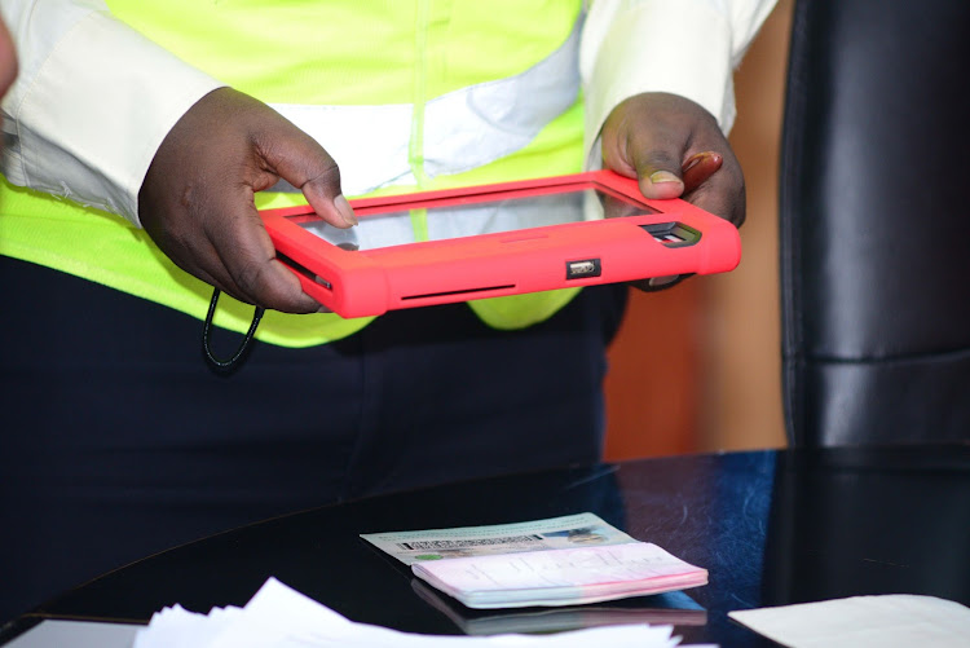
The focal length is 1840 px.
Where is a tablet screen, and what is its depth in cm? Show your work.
Location: (471, 217)
Endpoints: (300, 225), (655, 210)
Size in the image = √((655 - 300)² + (225 - 210)²) = 355 px
Physical size ≈ 17.5 cm
Depth = focal length × physical size / size in the image = 1840 × 17.5 / 355 = 90.7 cm
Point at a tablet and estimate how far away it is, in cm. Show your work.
Location: (498, 241)
Endpoints: (277, 256), (735, 229)
Size in the image = √((735 - 277)² + (256 - 229)²) = 459 px
Physical size ≈ 21.0 cm
Depth = focal length × physical size / size in the image = 1840 × 21.0 / 459 = 84.2 cm
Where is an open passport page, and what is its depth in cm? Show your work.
Location: (539, 563)
Endpoints: (364, 537), (705, 571)
Size in the image = √((705 - 364)² + (571 - 537)²) = 343 px
Physical size ≈ 15.1 cm
Depth = focal length × physical size / size in the image = 1840 × 15.1 / 343 = 81.0 cm
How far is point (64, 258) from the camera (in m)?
0.959
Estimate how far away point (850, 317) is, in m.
1.138
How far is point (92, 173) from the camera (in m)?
0.900
